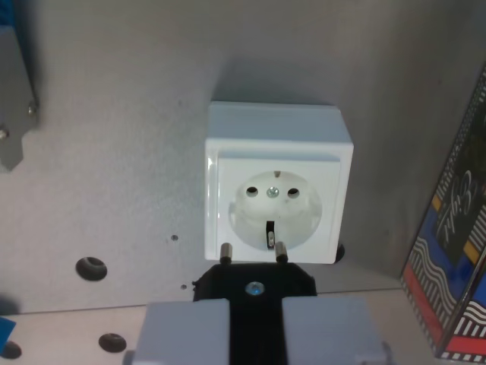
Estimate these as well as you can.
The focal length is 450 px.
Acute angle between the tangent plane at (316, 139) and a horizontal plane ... 85 deg
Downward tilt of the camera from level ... 63 deg
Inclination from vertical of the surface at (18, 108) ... 2 deg
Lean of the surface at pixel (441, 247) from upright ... 0 deg
